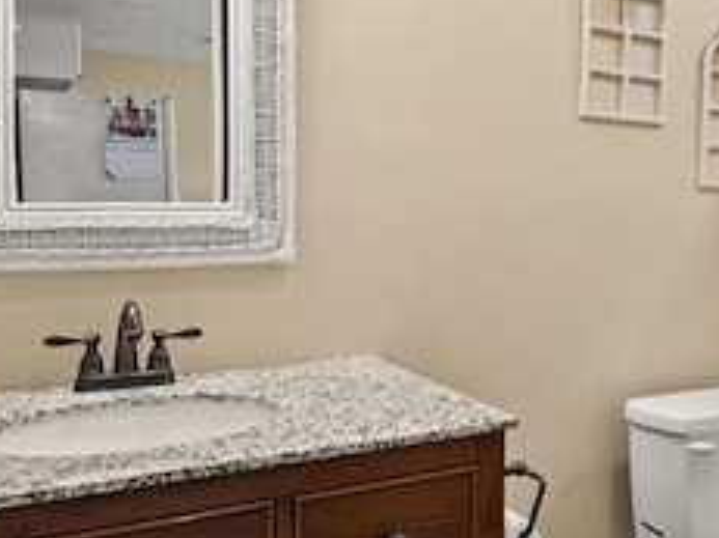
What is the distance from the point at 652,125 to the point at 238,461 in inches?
55.1

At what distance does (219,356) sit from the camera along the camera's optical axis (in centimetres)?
169

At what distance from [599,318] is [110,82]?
120cm

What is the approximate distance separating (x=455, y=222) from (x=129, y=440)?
0.80 metres

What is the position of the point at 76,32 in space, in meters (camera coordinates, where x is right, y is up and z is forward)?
(-0.48, 0.43, 1.59)

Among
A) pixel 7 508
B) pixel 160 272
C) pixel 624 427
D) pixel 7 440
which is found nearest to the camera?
pixel 7 508

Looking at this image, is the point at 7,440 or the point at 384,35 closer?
the point at 7,440

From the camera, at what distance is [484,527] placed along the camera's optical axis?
1.33 metres

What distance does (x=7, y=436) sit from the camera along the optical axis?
55.2 inches

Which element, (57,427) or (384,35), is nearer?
(57,427)

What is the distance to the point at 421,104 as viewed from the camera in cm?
180

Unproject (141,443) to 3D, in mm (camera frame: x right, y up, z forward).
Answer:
(-351, -298, 1498)

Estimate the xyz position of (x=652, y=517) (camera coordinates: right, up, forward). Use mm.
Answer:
(714, -600, 1885)

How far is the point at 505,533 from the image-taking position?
1408 mm

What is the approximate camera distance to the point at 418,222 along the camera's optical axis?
1808 mm

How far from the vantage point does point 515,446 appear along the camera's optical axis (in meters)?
1.89

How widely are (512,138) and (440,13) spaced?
32 cm

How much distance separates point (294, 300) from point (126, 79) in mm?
521

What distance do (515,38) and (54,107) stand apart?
3.18 ft

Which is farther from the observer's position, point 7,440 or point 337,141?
point 337,141

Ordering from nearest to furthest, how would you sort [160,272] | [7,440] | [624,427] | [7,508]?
[7,508]
[7,440]
[160,272]
[624,427]

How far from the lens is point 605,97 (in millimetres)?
1952

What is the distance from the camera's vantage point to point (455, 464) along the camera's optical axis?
1.31 meters
